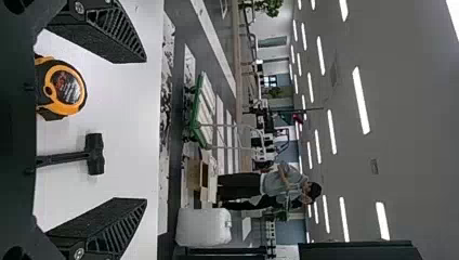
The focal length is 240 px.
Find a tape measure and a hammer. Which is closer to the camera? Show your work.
Tape measure: pixel (61, 92), depth ≈ 31.2 cm
Hammer: pixel (91, 155), depth ≈ 39.0 cm
Compare the depths: 31.2 < 39.0
Answer: tape measure
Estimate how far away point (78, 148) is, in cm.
37.5
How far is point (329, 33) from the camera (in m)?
6.224
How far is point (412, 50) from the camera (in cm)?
273.1
